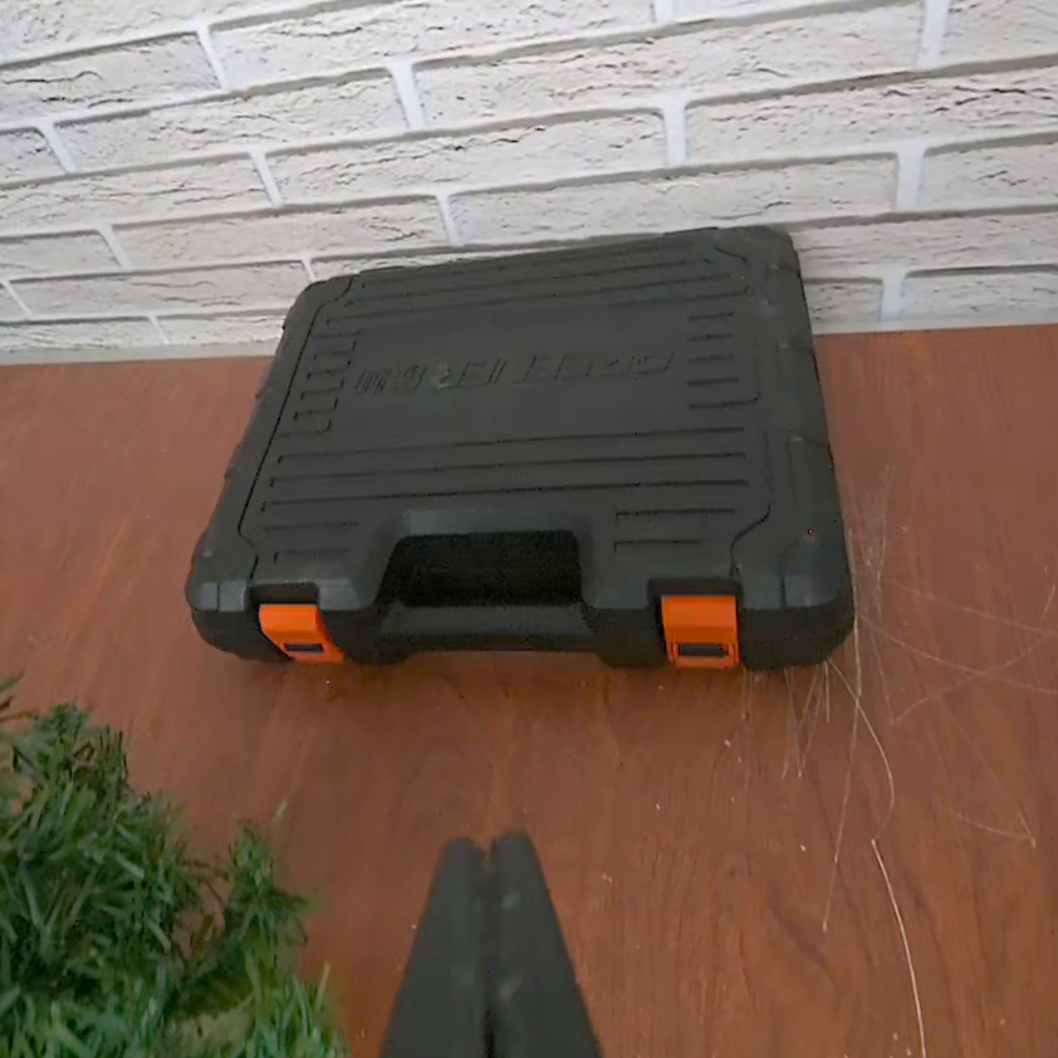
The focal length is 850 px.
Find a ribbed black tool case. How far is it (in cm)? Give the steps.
Pixel: (537, 461)
Opposite edges: (239, 447), (828, 447)
Size in the image = 828 - 239 = 589 px
Real size ~ 34.9 cm
Distance = focal length * real size / size in the image = 850 * 34.9 / 589 = 50.4 cm
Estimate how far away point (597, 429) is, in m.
0.476
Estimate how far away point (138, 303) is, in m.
0.745
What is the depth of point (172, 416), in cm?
70.3
